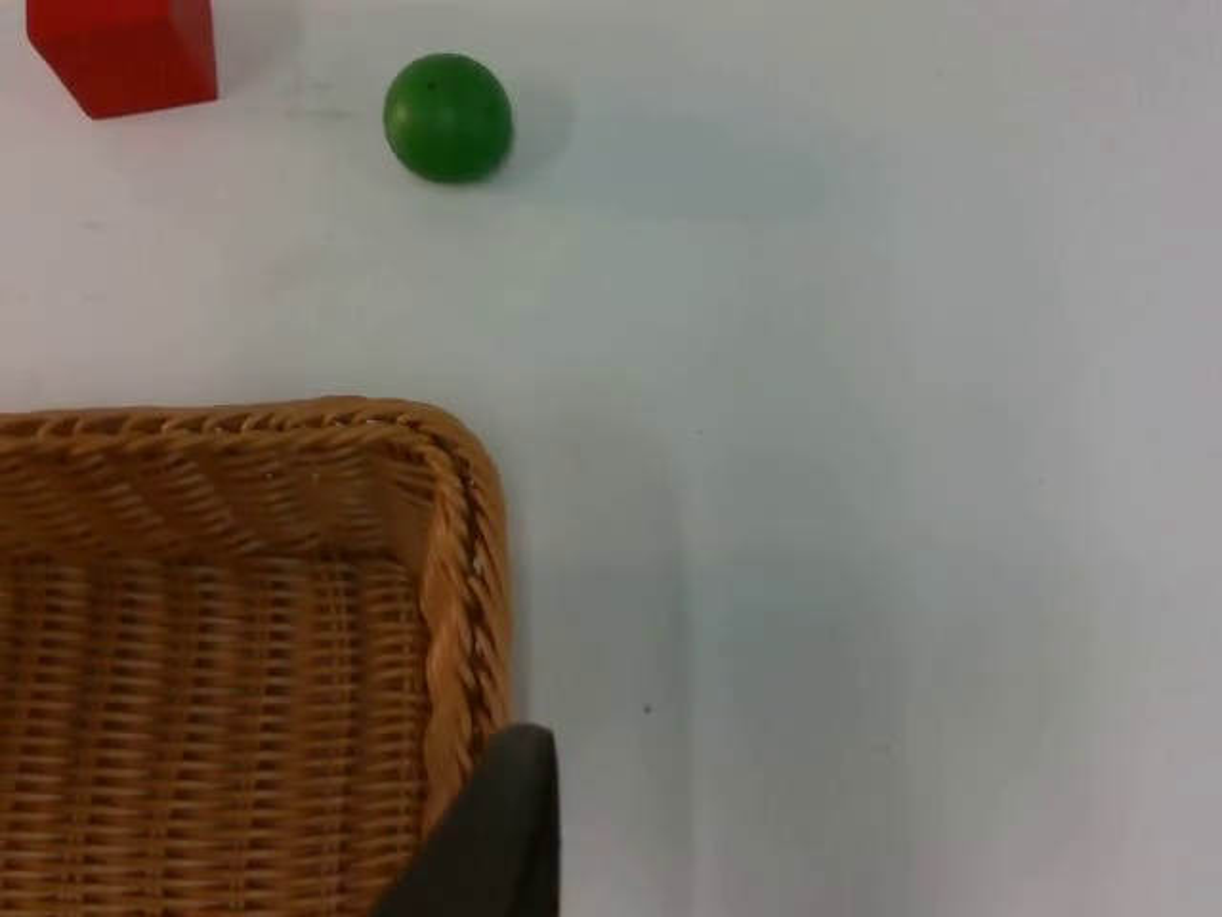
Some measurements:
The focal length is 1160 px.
Prompt: Width across the green ball, please.
Response: 4.5 cm.

